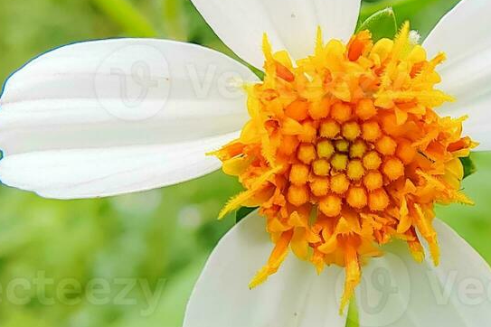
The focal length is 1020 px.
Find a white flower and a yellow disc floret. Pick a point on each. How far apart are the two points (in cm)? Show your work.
White flower: at (314, 129), depth: about 4.7 cm
Yellow disc floret: at (347, 152), depth: about 4.9 cm
Gap across the image: about 0.2 cm
Depth gap = 4.9 - 4.7 = 0.2 cm
Distance = sqrt(gap across the image^2 + depth gap^2) = sqrt(0.2^2 + 0.2^2) = 0.3 cm
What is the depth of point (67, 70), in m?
0.045
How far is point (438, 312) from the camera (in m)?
0.048
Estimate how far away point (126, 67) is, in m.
0.045
